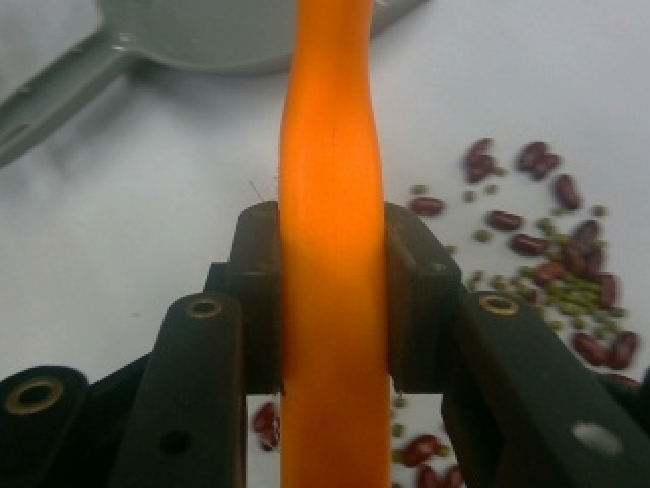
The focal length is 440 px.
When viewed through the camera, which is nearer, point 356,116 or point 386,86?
point 356,116

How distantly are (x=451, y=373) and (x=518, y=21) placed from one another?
0.23 m

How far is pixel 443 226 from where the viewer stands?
0.20 meters

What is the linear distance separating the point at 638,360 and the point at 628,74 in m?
0.14

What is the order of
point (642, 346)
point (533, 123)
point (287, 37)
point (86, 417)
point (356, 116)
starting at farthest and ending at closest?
point (287, 37)
point (533, 123)
point (642, 346)
point (356, 116)
point (86, 417)

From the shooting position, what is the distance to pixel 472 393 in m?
0.07

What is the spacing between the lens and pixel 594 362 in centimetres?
17.9

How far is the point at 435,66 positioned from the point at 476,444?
0.21m

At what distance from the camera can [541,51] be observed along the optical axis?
23.1cm

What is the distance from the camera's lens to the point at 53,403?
55 millimetres

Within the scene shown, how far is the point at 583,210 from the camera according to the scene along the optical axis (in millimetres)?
202

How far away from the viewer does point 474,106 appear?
0.22m

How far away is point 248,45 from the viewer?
0.25 metres

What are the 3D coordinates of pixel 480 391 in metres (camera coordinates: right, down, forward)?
(0.023, 0.022, 0.069)

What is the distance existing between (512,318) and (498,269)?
133 millimetres

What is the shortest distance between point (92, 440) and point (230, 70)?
0.621 feet

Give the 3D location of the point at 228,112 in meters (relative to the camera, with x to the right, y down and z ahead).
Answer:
(-0.053, -0.072, 0.238)

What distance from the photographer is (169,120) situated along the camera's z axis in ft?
0.79

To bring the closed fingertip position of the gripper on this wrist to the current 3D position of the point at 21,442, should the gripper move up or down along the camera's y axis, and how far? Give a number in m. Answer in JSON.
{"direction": "down", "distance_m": 0.017}

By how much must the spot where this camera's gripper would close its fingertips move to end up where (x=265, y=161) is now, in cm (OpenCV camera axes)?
(-3.1, -4.9, 11.4)

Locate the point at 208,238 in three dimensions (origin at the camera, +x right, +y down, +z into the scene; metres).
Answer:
(-0.058, -0.003, 0.215)

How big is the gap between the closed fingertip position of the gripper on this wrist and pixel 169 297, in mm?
123

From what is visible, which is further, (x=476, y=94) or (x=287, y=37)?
(x=287, y=37)

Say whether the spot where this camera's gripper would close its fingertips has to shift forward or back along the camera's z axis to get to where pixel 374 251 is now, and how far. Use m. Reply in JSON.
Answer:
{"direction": "back", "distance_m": 0.027}

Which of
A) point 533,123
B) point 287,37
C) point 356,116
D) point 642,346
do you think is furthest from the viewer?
point 287,37

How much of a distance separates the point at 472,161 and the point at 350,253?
0.15 m

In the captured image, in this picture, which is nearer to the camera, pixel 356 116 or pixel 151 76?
pixel 356 116
